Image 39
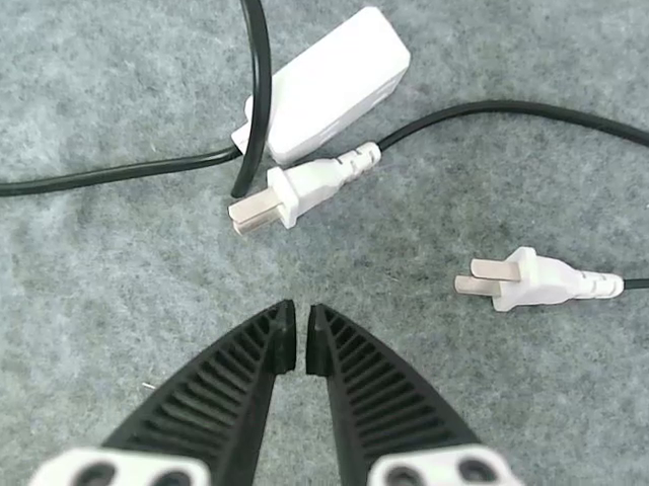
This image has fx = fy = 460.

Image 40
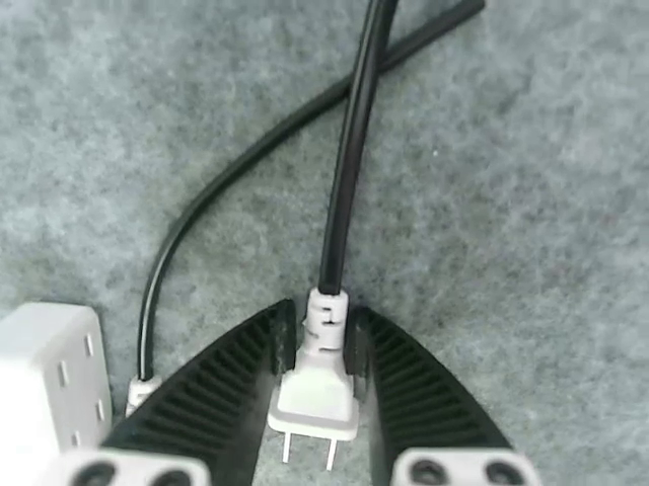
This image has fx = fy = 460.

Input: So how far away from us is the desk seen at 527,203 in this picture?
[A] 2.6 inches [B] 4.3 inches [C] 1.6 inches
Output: [B]
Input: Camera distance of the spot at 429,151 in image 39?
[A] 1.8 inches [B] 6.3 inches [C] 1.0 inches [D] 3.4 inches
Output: [B]
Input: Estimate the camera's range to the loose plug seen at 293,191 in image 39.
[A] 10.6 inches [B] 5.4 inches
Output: [B]
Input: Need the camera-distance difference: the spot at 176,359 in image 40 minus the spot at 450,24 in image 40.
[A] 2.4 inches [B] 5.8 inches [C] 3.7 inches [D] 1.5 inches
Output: [D]
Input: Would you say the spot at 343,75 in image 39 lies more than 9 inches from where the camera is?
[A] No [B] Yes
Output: [A]
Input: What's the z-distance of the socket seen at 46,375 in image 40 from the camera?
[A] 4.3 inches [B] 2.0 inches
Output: [A]
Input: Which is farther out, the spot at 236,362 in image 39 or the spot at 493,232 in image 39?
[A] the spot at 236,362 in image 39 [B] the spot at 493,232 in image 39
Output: [B]
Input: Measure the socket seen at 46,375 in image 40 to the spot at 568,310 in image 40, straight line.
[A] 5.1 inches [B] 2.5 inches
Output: [A]
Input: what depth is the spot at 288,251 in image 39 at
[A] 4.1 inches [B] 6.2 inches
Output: [B]
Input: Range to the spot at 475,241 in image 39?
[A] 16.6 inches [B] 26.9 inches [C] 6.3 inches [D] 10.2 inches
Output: [C]
